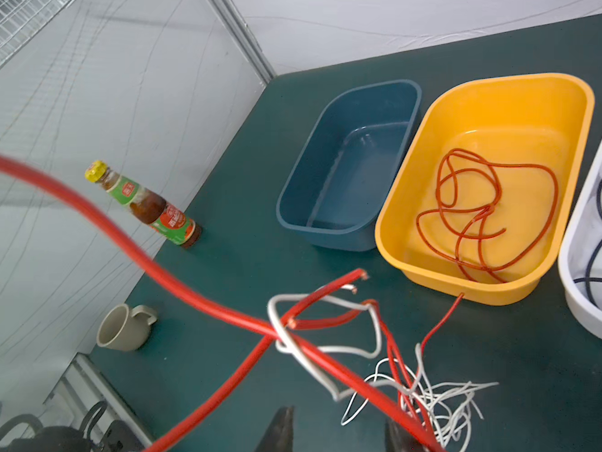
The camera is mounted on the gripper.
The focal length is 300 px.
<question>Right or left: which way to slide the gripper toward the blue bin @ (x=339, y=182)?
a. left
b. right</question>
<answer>b</answer>
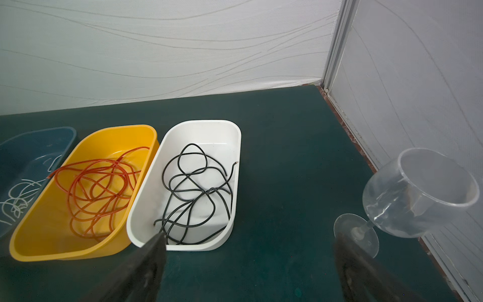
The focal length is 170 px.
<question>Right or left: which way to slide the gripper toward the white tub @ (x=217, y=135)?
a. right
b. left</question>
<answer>b</answer>
